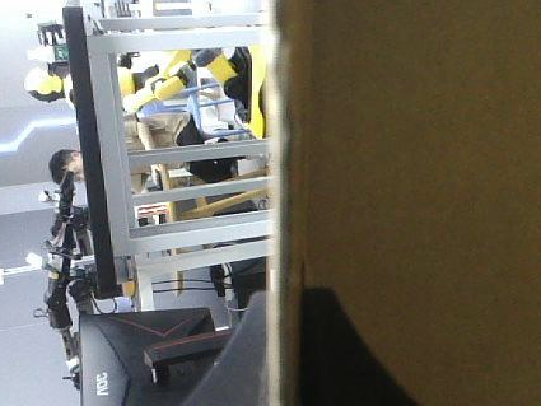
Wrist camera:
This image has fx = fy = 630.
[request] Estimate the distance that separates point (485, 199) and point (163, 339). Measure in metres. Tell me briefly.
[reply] Just about 1.515 m.
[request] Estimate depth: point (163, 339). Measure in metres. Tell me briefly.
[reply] Roughly 1.604 m from the viewpoint.
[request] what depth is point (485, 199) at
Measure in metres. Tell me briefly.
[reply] Its depth is about 0.163 m.
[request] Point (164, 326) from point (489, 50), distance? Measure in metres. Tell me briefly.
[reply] Around 1.567 m.
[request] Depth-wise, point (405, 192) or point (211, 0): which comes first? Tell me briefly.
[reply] Point (405, 192) is nearer.
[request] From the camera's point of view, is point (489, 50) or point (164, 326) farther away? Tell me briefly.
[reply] Point (164, 326), it's more distant.
